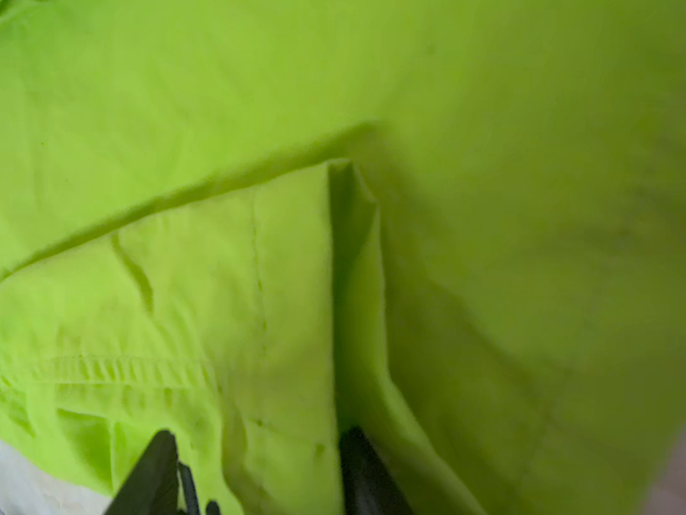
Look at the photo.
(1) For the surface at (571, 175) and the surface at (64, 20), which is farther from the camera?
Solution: the surface at (64, 20)
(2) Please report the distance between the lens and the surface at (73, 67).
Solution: 112 millimetres
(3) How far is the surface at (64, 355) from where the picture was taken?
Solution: 128 millimetres
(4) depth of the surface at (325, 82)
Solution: 88 millimetres
